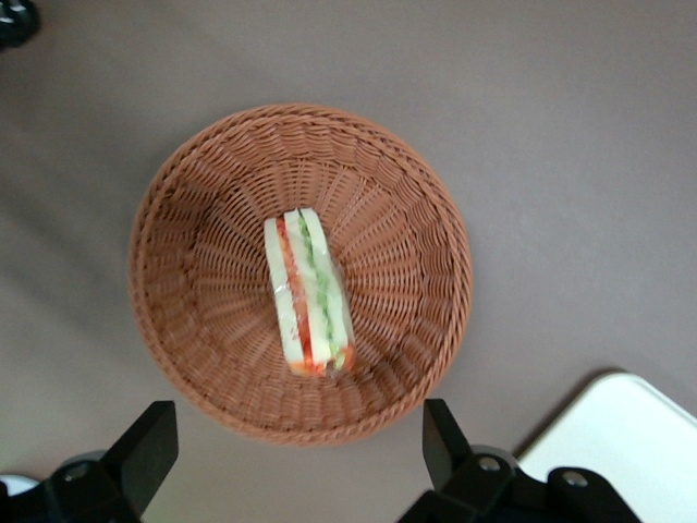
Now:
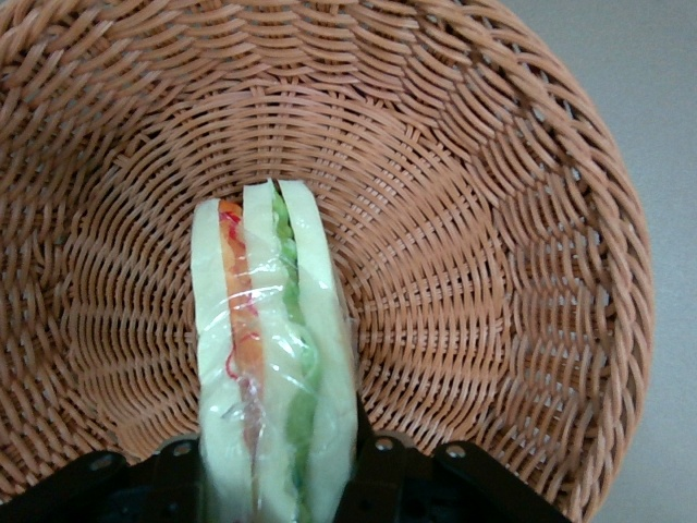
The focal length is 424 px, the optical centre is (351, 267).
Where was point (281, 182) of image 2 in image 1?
[301, 210]
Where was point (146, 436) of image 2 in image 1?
[240, 344]
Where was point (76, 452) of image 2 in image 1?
[206, 355]
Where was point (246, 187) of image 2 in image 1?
[285, 214]
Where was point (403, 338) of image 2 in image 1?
[367, 281]
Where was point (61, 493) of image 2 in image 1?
on the gripper
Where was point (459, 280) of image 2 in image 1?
[392, 250]
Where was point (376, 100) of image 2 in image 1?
[344, 166]
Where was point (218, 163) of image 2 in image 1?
[270, 202]
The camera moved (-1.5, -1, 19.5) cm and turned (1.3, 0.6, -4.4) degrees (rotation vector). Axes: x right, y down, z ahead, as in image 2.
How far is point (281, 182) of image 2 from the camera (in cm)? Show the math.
In image 1: (301, 210)
Lens distortion: small
Corrected for the turn = (301, 210) rotated by (-1.3, -0.6, 4.4) degrees = (301, 216)
Shift in y = 216 - 182 = 34 px
Pixels from centre = 216 - 267 = -51 px
Depth = (focal length * move down - pixels from centre * move ahead) / shift = (424 * (-1) - (-51) * 19.5) / 34 = (-424 - (-994.5)) / 34 = 570.5 / 34 = 16.8 cm
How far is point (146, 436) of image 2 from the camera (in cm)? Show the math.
In image 1: (240, 344)
Lens distortion: small
Corrected for the turn = (240, 344) rotated by (-1.3, -0.6, 4.4) degrees = (229, 345)
Shift in y = 345 - 436 = -91 px
Pixels from centre = 345 - 267 = 78 px
Depth = (focal length * move down - pixels from centre * move ahead) / shift = (424 * (-1) - 78 * 19.5) / (-91) = (-424 - 1521) / (-91) = -1945 / (-91) = 21.4 cm
